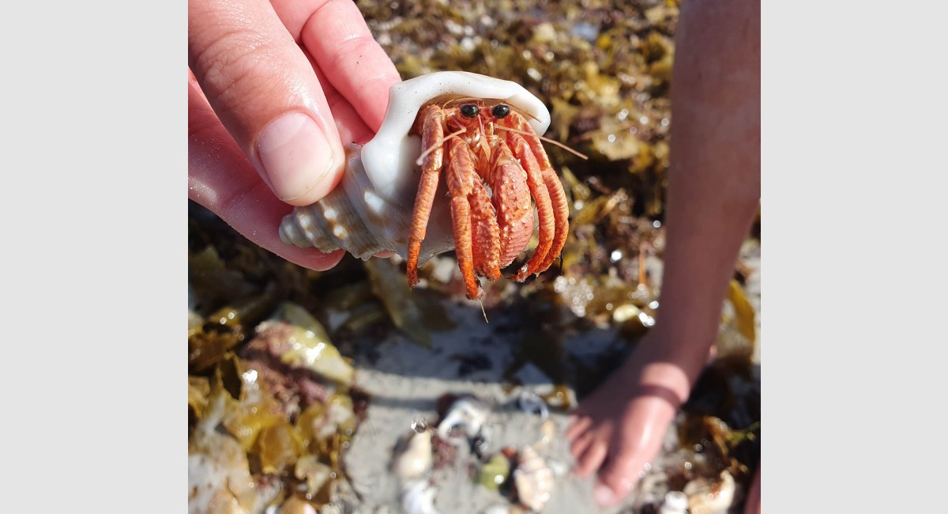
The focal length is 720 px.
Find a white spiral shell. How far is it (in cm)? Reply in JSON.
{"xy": [397, 174], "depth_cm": 13.5}
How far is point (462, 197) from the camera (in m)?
0.130
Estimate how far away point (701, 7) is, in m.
0.200
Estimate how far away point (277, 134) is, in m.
0.130
